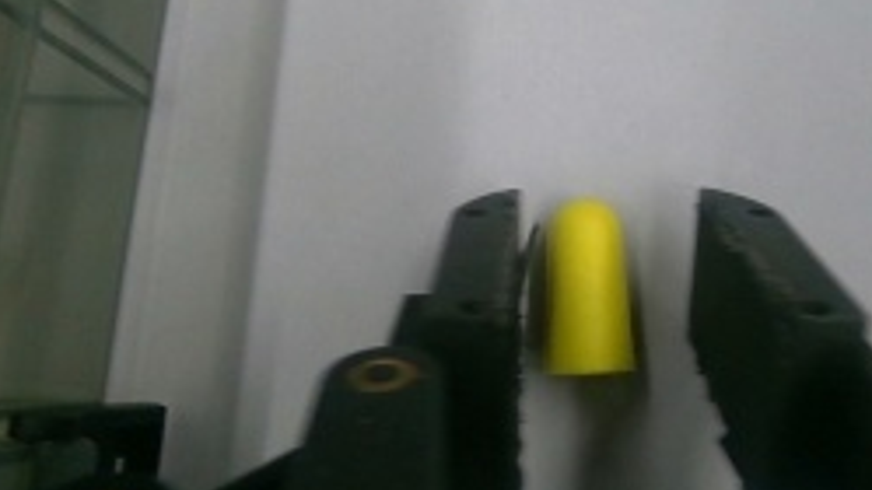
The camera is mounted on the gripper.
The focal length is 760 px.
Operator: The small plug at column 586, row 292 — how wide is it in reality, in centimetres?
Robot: 1.1 centimetres.
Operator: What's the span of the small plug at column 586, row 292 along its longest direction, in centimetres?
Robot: 2.5 centimetres.
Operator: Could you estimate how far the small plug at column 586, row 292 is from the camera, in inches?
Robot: 4.1 inches.
